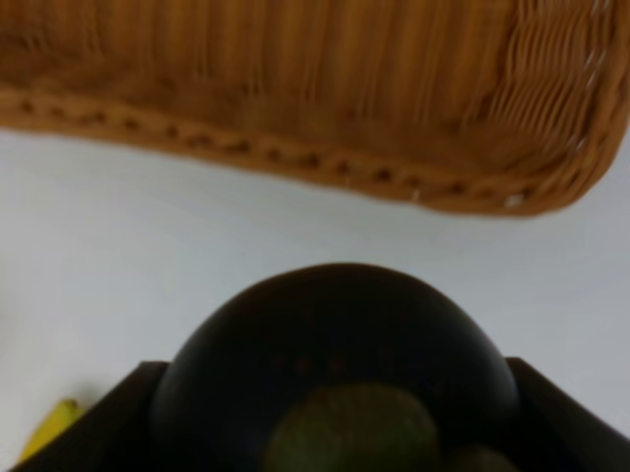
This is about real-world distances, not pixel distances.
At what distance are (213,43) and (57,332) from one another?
15.3 cm

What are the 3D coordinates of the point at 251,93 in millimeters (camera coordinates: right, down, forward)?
(-27, -64, 261)

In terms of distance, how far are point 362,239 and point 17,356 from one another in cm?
17.3

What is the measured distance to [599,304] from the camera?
0.932 feet

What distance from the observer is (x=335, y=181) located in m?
0.210

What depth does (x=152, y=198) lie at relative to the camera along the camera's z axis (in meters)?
0.276

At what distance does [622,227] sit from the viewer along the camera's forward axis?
0.918ft

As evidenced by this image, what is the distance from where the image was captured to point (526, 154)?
0.228 meters

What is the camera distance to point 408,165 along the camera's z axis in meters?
0.208

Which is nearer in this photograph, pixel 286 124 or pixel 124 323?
pixel 286 124

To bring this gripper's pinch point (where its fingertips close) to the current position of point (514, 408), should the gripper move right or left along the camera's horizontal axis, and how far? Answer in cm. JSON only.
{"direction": "right", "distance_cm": 2.7}

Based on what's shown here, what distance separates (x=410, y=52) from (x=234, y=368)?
8.40 inches

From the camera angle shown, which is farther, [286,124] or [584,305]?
[584,305]

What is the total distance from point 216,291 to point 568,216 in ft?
0.554

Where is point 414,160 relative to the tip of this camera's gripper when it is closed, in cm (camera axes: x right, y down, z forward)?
(3.2, -5.9, 9.3)

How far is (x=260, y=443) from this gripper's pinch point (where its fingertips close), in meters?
0.041

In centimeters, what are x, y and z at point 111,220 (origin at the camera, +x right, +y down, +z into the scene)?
(-9.4, -0.9, 27.7)

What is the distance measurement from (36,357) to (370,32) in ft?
0.710

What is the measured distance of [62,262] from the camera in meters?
0.280

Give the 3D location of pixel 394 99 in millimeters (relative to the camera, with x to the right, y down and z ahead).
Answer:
(36, -63, 266)

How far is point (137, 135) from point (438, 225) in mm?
142

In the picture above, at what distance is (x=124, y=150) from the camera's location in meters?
0.273

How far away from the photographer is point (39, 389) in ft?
0.942

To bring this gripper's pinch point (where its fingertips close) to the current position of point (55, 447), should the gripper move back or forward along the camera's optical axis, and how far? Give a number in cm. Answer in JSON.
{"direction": "back", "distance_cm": 3.6}
